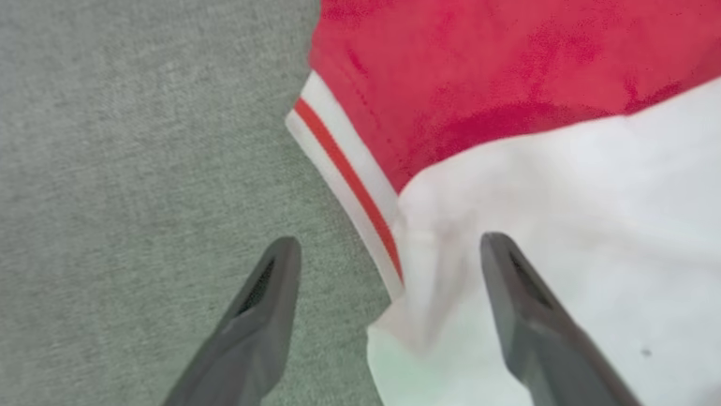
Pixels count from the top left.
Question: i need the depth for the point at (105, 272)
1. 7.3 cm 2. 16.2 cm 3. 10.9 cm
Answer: 2.

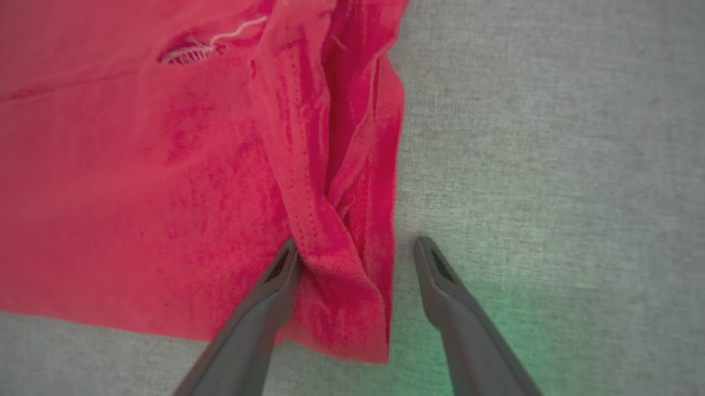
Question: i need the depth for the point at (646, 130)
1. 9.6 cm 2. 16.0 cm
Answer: 1.

